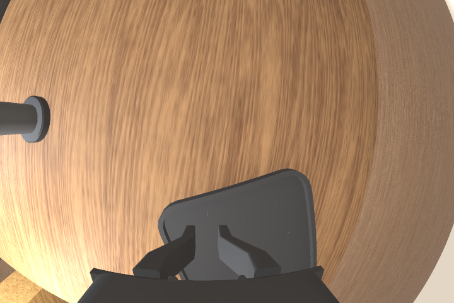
Please report the distance between the fingertips and the spot at (222,71).
A. 11.7 cm
B. 22.0 cm
-> B
Teleop check: in the wrist view, should I jog up or down to line up with the spot at (226,10), and how far?
A. 29.4 cm up
B. 29.4 cm down
-> A
Give me the side offset to the tray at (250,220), measured from the fingertips.
A. 6.9 cm right
B. 6.9 cm left
-> A
left or right of the gripper, the spot at (219,199)?
A. right
B. left
-> A
How much more must the gripper move forward for its fingers to be level with the tray?
A. 12.8 cm
B. 4.3 cm
C. 22.1 cm
D. 7.5 cm
-> A
Forward distance along the tool axis, fingertips to the spot at (219,199)?
A. 8.2 cm
B. 12.7 cm
-> B
Which way should the end effector shift to line up with the spot at (226,10), left or right?
A. left
B. right
-> B
